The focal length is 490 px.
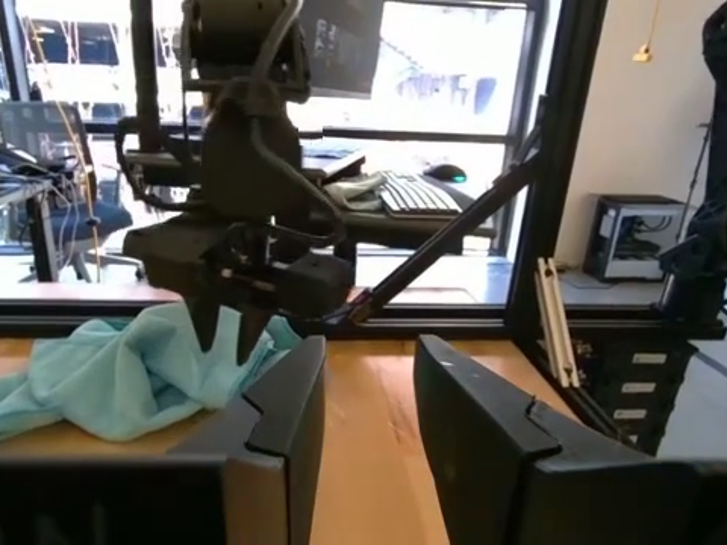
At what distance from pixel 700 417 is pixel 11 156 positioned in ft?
9.478

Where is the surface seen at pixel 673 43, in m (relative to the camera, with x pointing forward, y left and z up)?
(3.032, -1.824, 1.357)

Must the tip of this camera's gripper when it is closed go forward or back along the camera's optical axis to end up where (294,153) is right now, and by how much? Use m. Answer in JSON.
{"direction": "forward", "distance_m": 0.177}

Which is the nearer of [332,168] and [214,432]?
[214,432]

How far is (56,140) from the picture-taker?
107.72 inches

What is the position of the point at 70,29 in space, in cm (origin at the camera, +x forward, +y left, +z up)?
(283.0, 177.6, 147.3)

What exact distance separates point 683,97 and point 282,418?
3832 mm

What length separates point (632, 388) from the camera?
67.7 cm

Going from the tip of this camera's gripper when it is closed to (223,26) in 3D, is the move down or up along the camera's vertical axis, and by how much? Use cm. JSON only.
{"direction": "up", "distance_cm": 17.9}

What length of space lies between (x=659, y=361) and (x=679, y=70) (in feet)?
10.349

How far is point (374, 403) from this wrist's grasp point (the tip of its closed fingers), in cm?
40.0

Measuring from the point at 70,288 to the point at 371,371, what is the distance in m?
0.464

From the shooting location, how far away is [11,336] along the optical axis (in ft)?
1.824

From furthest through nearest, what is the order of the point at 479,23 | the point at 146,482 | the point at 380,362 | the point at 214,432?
1. the point at 479,23
2. the point at 380,362
3. the point at 214,432
4. the point at 146,482

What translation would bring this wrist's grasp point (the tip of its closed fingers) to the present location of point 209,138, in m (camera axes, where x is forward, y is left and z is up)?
(0.157, 0.088, 0.095)

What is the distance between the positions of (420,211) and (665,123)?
118.46 inches

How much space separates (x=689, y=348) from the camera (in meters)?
0.667

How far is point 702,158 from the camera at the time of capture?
3.312 meters

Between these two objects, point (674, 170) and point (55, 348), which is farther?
point (674, 170)

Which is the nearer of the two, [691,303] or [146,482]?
[146,482]

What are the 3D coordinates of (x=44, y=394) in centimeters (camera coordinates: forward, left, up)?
(41.4, 28.6, -10.9)

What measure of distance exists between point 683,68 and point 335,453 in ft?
11.763

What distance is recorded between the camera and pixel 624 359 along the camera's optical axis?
0.663 m

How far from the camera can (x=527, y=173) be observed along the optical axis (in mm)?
574

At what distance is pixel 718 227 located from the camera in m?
0.631

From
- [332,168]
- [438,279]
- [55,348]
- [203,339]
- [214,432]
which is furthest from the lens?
[332,168]

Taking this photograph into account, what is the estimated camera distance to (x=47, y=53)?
112.43 inches
